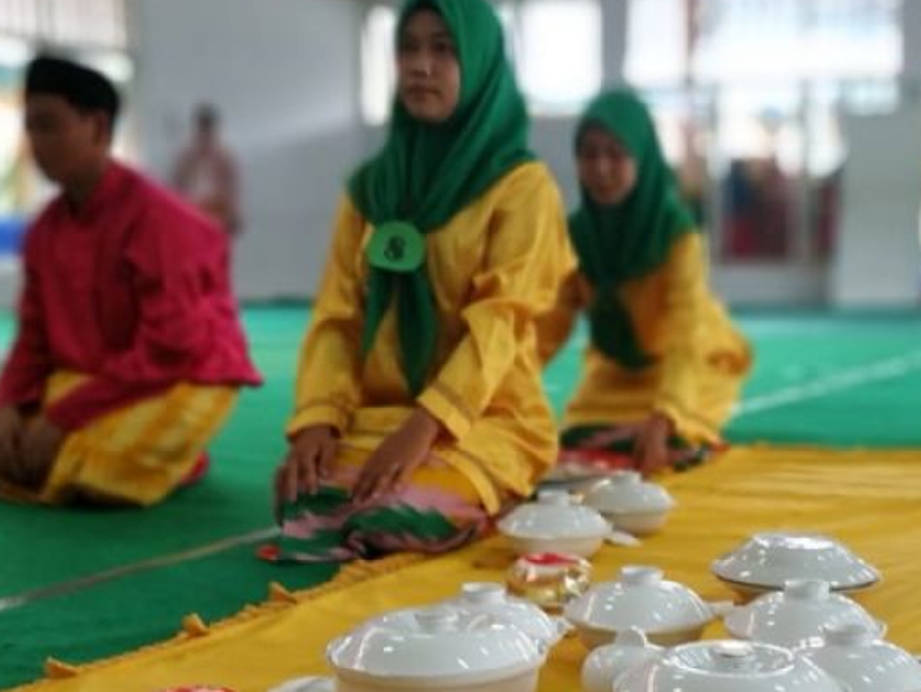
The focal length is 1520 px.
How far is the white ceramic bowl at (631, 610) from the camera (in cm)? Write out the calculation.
Endpoints: (564, 614), (717, 616)
Real span ≈ 19.0 cm
Apparent span = √((717 - 564)² + (616 - 614)²) = 153 px
Distance = focal length × real span / apparent span = 1520 × 19.0 / 153 = 188.8 cm
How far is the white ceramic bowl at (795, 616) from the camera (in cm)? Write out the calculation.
Endpoints: (724, 627), (863, 606)
Real span ≈ 16.6 cm
Apparent span = √((863 - 724)² + (627 - 606)²) = 141 px
Distance = focal length × real span / apparent span = 1520 × 16.6 / 141 = 179.0 cm
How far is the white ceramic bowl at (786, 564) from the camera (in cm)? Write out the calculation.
Endpoints: (711, 571), (872, 565)
Real span ≈ 23.6 cm
Apparent span = √((872 - 711)² + (571 - 565)²) = 161 px
Distance = focal length × real span / apparent span = 1520 × 23.6 / 161 = 222.8 cm
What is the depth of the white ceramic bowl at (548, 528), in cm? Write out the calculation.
Endpoints: (498, 521), (612, 527)
Real span ≈ 19.3 cm
Apparent span = √((612 - 498)² + (527 - 521)²) = 114 px
Distance = focal length × real span / apparent span = 1520 × 19.3 / 114 = 257.3 cm
